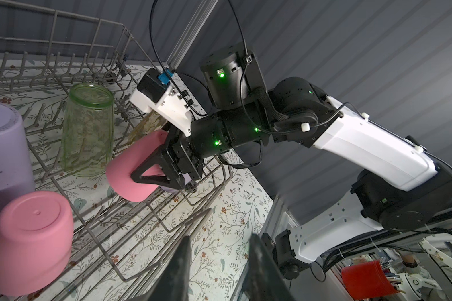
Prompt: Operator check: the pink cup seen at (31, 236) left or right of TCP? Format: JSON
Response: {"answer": "left"}

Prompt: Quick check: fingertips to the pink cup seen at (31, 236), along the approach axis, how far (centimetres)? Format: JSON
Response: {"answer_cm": 7.0}

